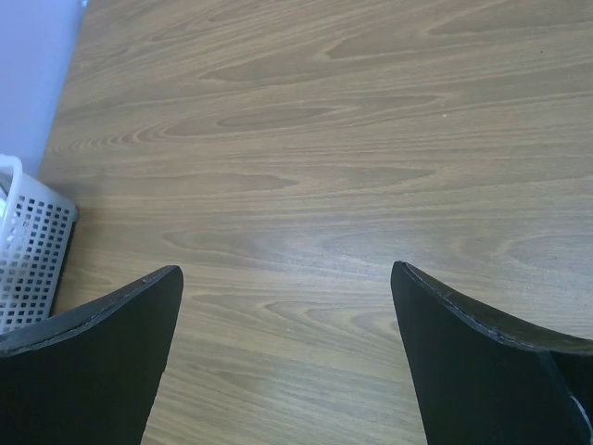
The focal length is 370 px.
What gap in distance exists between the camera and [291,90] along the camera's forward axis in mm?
415

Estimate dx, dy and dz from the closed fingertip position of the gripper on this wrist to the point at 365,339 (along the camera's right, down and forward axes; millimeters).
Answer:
(62, 78, 162)

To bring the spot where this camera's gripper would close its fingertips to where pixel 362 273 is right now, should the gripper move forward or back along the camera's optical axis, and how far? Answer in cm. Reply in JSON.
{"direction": "forward", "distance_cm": 17.7}

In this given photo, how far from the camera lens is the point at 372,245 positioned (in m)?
0.328

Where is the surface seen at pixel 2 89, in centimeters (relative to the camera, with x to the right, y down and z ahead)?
(-52.7, -24.1, 64.5)

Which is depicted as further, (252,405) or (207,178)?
(207,178)

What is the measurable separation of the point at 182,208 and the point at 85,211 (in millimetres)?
201

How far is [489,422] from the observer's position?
0.245 ft

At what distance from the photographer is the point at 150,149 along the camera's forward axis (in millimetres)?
509

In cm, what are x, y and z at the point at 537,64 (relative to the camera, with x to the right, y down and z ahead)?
(19.7, -13.2, 29.8)

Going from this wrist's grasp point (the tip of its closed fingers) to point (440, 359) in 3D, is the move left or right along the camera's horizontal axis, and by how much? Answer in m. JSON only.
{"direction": "right", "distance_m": 0.044}

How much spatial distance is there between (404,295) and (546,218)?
0.663ft

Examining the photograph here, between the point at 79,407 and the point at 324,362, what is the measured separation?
265 mm

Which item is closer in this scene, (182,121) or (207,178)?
(207,178)

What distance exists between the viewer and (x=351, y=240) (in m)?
0.338

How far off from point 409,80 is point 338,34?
0.354 ft

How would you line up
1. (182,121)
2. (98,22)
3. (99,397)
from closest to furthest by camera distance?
1. (99,397)
2. (182,121)
3. (98,22)

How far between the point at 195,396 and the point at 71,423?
0.335m

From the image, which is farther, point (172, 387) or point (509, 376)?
point (172, 387)

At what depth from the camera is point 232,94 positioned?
458 mm

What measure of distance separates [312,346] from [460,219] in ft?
0.555

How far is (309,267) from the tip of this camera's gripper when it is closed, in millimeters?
205

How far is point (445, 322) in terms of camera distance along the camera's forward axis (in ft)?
0.315

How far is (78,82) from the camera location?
2.142 feet

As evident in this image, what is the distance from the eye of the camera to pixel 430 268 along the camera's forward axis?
0.986 ft

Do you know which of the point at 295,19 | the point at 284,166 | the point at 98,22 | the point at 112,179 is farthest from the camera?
the point at 98,22

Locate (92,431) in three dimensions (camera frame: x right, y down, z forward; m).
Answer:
(-0.049, 0.049, 0.086)
